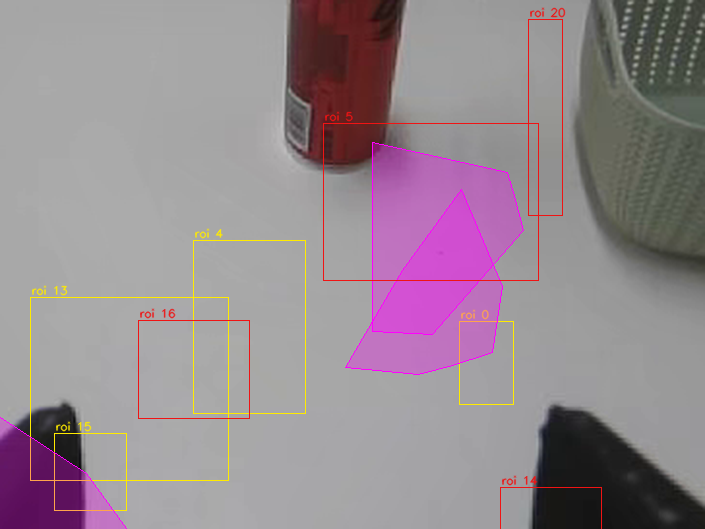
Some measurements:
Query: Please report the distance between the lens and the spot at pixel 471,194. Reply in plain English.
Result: Around 512 millimetres.
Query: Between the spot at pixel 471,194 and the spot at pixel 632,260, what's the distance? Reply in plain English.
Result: 87 millimetres
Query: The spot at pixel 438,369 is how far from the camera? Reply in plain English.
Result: 435 millimetres from the camera.
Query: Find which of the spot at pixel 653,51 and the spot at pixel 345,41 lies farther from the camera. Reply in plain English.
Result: The spot at pixel 653,51 is further away.
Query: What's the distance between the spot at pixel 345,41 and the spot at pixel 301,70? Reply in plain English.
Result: Estimated: 35 millimetres.
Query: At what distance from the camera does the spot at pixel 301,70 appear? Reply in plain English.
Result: Estimated at 480 millimetres.
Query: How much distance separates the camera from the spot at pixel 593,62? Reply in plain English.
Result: About 499 millimetres.
